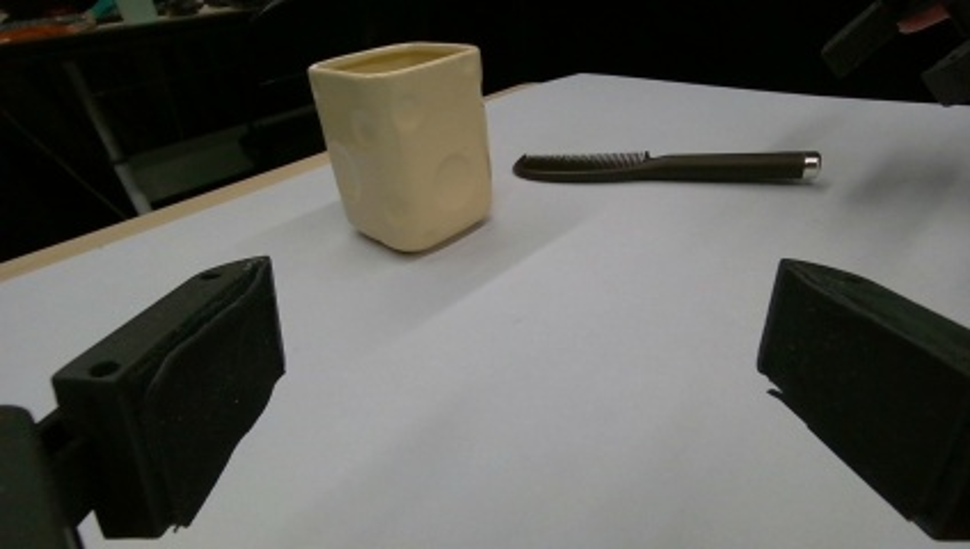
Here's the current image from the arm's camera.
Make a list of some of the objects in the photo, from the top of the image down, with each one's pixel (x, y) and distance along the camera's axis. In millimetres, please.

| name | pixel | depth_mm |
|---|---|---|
| cream ceramic cup | [403, 124] | 266 |
| dark comb with handle | [778, 165] | 341 |

